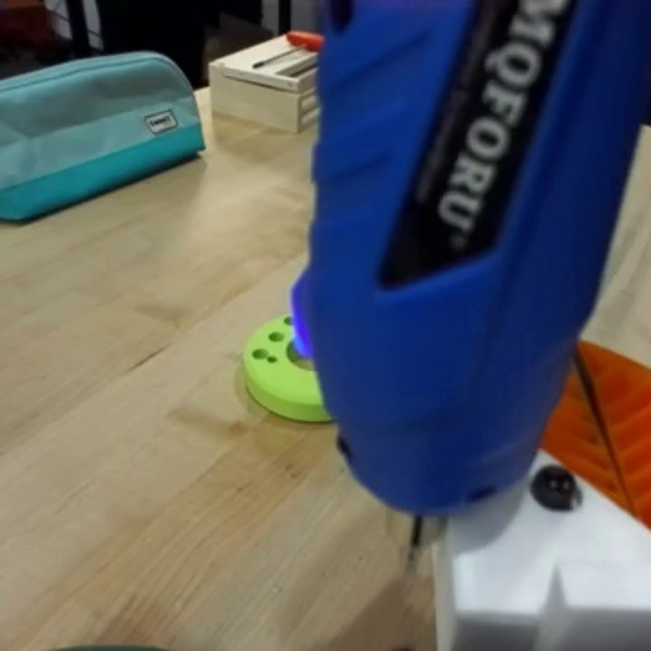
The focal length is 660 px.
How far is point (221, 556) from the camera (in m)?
0.314
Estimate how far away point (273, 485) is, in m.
0.350
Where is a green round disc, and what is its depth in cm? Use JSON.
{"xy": [279, 369], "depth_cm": 39.2}
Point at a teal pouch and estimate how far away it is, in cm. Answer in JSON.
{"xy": [64, 125], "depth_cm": 52.9}
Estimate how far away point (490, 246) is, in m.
0.086
